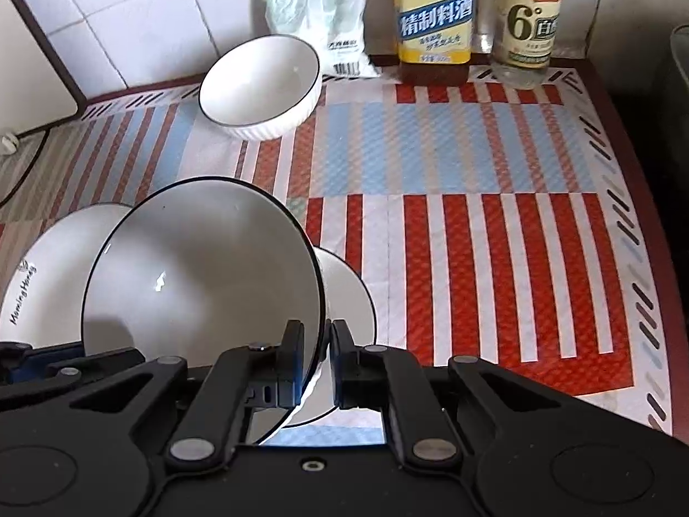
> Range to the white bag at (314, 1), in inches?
approx. 14.0 inches
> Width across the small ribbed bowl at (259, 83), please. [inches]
approx. 4.6 inches
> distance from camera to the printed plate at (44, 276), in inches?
approx. 13.0 inches
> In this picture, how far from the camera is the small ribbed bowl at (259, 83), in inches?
approx. 15.3 inches
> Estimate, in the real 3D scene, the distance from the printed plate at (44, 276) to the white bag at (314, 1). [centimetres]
approx. 37.4 centimetres
